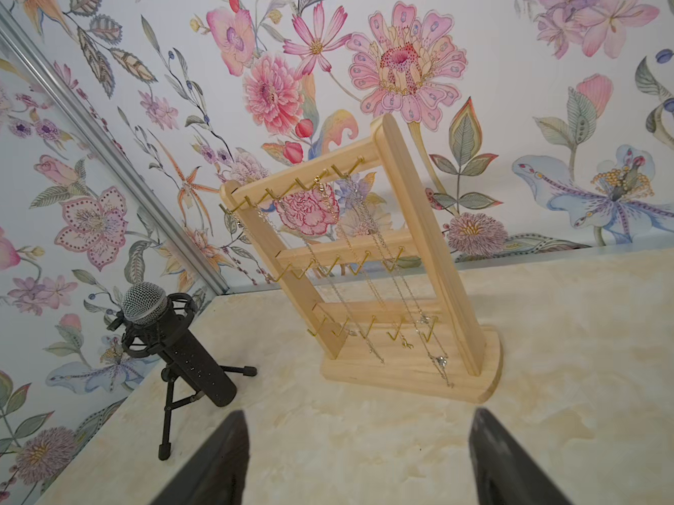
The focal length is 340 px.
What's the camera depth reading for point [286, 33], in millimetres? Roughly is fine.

The distance between the lens and point [286, 33] is 460 mm.

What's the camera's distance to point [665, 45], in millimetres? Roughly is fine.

Seen from the camera, point [665, 45] lies at a depth of 299 mm.

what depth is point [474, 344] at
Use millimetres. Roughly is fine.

Seen from the camera, point [474, 344] lies at a depth of 357 mm.

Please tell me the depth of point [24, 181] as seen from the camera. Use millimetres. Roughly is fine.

In camera coordinates, point [24, 181] has a depth of 720 mm.

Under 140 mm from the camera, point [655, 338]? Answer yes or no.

no

